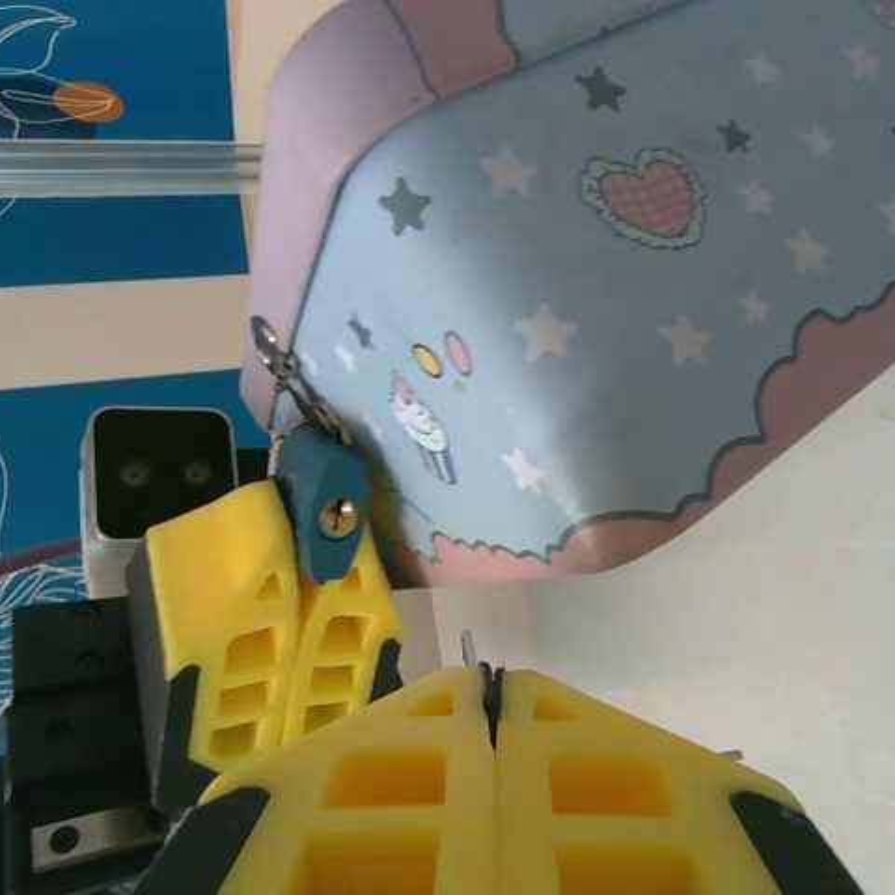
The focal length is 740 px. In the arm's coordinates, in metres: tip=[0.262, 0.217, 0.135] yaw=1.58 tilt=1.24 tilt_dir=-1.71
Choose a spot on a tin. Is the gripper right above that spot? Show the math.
Tin: pixel (698, 261)
Where the gripper would land: right of the picture
Offset right in the picture: about -0.009 m
Offset up in the picture: about 0.055 m
Picture right, in the arm's axes = (cos(yaw), sin(yaw)) = (cos(1.58), sin(1.58)) = (-0.009, 1.000)
Picture up, in the arm's axes = (-sin(yaw), cos(yaw)) = (-1.000, -0.009)
Move = offset right * picture right + offset up * picture up = -0.009 * (-0.009, 1.000) + 0.055 * (-1.000, -0.009) = (-0.055, -0.009) m
Target = tip + move = (0.262, 0.217) + (-0.055, -0.009) = (0.207, 0.208) m
Distance to move = sqrt((-0.055)^2 + (-0.009)^2) = 0.056 m
Lined up (within 0.02 m)? 0.056 >= 0.02, so no
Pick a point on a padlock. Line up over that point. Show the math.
Padlock: pixel (316, 500)
Where the gripper would land: right of the picture
Offset right in the picture: about -0.057 m
Offset up in the picture: about 0.009 m
Picture right, in the arm's axes = (cos(yaw), sin(yaw)) = (cos(1.58), sin(1.58)) = (-0.009, 1.000)
Picture up, in the arm's axes = (-sin(yaw), cos(yaw)) = (-1.000, -0.009)
Move = offset right * picture right + offset up * picture up = -0.057 * (-0.009, 1.000) + 0.009 * (-1.000, -0.009) = (-0.008, -0.057) m
Target = tip + move = (0.262, 0.217) + (-0.008, -0.057) = (0.254, 0.160) m
Distance to move = sqrt((-0.008)^2 + (-0.057)^2) = 0.058 m
Lined up before moving (within 0.02 m)? 0.058 >= 0.02, so no
